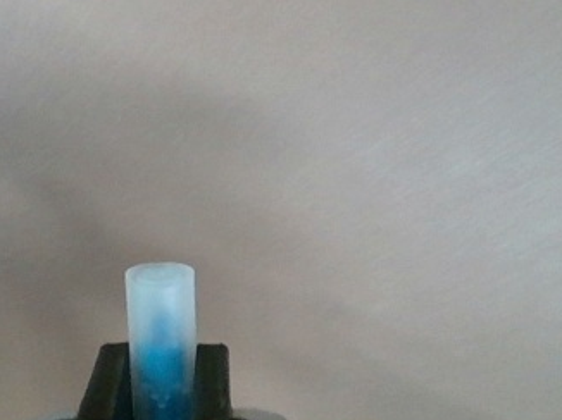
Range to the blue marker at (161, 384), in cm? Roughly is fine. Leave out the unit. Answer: 14
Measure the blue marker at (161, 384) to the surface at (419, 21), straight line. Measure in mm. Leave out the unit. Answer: 156
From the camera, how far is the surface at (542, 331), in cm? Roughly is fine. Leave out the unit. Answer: 25
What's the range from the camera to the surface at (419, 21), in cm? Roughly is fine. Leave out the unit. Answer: 23
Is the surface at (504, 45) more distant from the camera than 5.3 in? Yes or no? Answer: Yes.
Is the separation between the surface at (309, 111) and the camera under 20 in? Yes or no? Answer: Yes.
